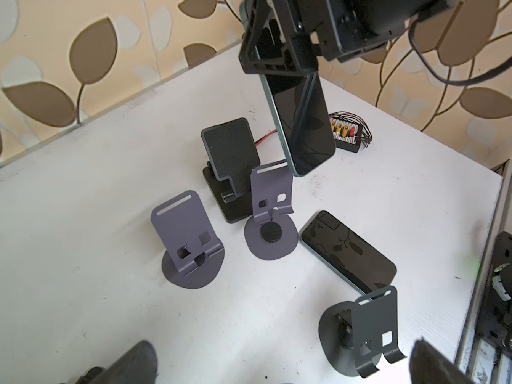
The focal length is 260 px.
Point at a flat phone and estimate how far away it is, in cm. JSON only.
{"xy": [349, 250], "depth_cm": 39.7}
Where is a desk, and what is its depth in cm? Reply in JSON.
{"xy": [37, 259], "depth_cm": 34.3}
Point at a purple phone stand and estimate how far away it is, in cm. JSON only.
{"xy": [272, 203], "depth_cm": 35.7}
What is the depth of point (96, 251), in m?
0.36
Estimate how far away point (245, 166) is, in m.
0.36
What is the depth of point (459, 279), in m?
0.40
